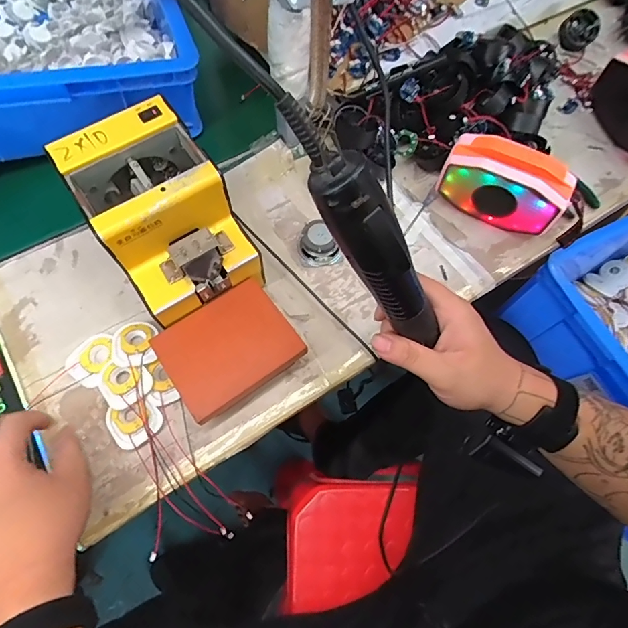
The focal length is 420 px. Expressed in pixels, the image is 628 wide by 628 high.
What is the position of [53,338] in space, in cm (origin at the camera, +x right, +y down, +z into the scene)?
(-29.9, 2.8, 48.4)

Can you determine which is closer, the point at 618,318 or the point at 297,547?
the point at 297,547

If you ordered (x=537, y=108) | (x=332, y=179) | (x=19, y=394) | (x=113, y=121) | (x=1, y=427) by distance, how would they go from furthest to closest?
(x=537, y=108), (x=19, y=394), (x=113, y=121), (x=1, y=427), (x=332, y=179)

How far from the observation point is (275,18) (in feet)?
1.41

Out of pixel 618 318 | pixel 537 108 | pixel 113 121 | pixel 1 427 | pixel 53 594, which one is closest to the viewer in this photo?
pixel 53 594

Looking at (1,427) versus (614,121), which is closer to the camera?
(1,427)

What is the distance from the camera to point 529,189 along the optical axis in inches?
18.34

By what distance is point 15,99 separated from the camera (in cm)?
47.2

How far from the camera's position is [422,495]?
1.818 feet

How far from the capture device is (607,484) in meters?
0.35

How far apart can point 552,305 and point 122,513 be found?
56.4cm

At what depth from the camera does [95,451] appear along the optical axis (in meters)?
0.43

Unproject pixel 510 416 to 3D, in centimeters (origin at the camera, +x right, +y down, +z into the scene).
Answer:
(16.4, 8.5, 35.1)

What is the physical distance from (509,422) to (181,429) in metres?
0.32

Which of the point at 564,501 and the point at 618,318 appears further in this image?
the point at 618,318

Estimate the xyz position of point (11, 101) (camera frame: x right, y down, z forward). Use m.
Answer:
(-0.338, -0.238, 0.471)

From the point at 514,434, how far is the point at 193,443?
30.8cm

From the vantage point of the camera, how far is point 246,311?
1.463 feet

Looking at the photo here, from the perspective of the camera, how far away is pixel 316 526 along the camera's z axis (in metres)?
0.58

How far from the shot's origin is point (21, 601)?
0.29 metres

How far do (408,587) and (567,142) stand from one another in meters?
0.60

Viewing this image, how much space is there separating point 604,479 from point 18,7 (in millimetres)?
976

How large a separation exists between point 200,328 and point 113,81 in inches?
12.49
